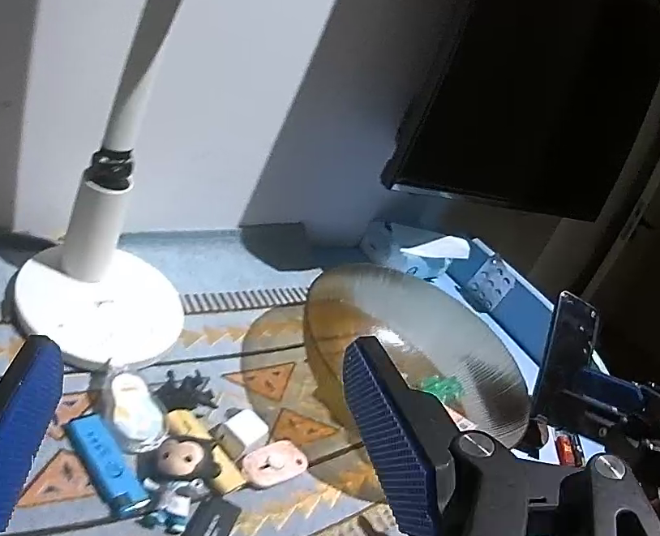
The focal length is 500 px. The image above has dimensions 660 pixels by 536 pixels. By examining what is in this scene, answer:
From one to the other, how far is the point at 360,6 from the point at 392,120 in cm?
17.9

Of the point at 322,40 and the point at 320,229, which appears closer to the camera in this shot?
the point at 322,40

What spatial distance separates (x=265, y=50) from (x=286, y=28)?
1.28 inches

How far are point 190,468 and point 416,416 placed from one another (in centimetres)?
25.9

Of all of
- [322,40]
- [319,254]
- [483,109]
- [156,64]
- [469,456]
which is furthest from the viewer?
[319,254]

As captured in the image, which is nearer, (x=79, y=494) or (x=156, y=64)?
(x=79, y=494)

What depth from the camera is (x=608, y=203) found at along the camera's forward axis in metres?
1.692

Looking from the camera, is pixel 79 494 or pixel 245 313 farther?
pixel 245 313

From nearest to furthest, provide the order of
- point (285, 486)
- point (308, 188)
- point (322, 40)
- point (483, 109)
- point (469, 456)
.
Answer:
point (469, 456) → point (285, 486) → point (322, 40) → point (483, 109) → point (308, 188)

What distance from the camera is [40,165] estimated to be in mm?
395

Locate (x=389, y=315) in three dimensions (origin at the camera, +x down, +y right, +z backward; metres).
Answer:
(0.057, 0.074, -0.608)

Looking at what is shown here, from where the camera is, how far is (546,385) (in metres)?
0.540

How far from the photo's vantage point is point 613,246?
1782 mm

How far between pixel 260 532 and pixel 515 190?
64.4 centimetres

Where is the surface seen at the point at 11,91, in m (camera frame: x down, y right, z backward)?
(-0.147, -0.261, -0.335)

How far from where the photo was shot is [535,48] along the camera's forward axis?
57.9 cm

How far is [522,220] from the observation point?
116.6 centimetres

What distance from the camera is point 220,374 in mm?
436

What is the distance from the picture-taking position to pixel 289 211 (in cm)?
64.0

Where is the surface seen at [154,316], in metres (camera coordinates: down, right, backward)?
(0.046, -0.156, -0.427)

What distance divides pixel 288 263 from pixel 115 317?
0.275m

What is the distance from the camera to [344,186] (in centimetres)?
67.5

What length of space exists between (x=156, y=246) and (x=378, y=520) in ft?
1.199
